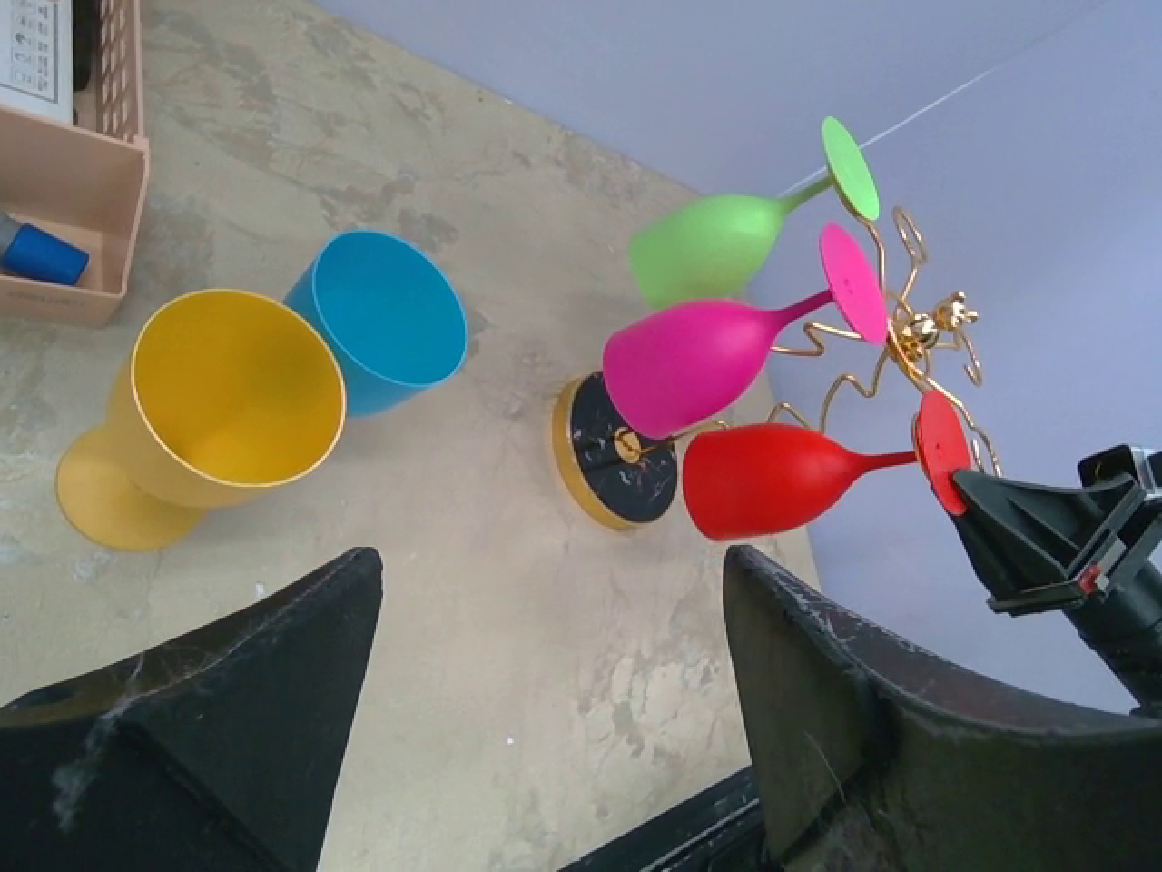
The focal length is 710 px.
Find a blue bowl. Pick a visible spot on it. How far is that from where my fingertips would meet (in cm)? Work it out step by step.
Where the fingertips would meet: pixel (550, 561), depth ~ 14.8 cm
Blue bowl: pixel (373, 295), depth ~ 38.2 cm
Ahead = object depth - fingertip depth = 38.2 - 14.8 = 23.4 cm
Right of the fingertips ~ -10.9 cm
Down from the fingertips ~ -10.5 cm
Straight-line distance = sqrt(ahead**2 + right**2 + down**2) = sqrt(23.4**2 + (-10.9)**2 + (-10.5)**2) = 27.9 cm
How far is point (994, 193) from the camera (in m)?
0.823
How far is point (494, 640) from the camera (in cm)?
53.0
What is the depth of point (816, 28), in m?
0.729
